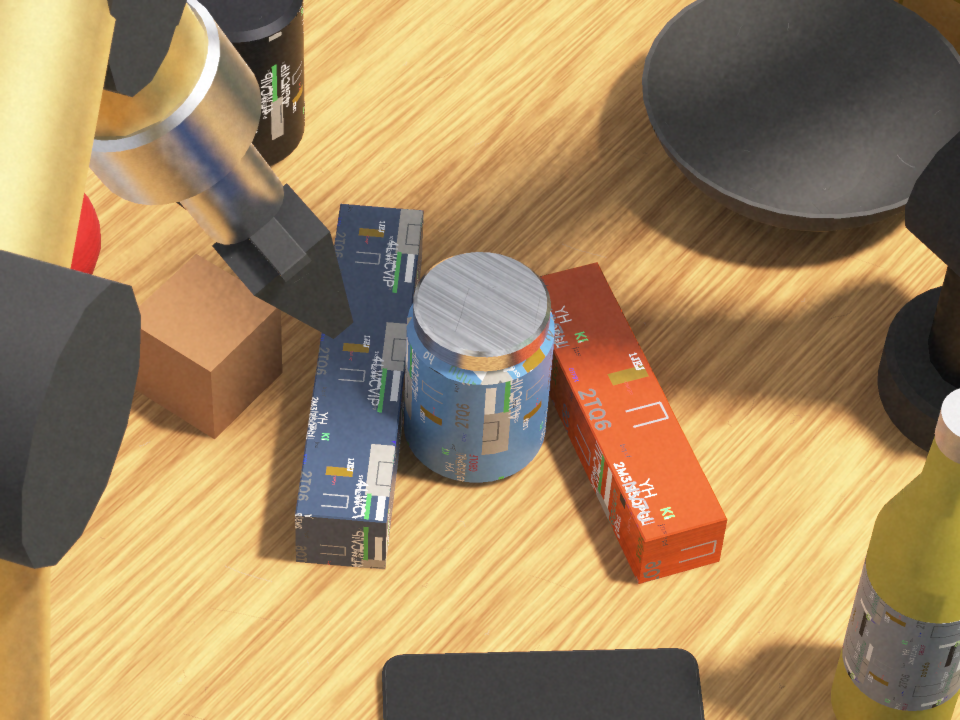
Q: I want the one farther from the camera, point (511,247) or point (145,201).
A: point (511,247)
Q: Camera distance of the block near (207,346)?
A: 1.40 metres
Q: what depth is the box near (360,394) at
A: 1.40 metres
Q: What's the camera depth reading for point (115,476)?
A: 1.41 metres
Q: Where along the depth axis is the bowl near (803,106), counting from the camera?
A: 1.59 metres
